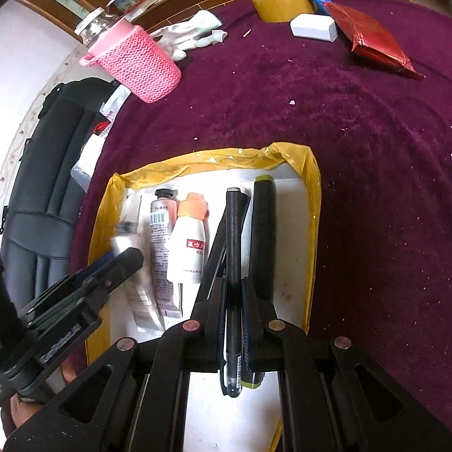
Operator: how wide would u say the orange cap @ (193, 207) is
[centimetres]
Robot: 2.3cm
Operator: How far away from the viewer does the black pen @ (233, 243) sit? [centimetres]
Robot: 12.8cm
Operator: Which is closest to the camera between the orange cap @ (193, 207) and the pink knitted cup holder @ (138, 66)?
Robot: The orange cap
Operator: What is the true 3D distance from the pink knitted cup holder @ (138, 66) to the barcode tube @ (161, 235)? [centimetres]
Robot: 23.3cm
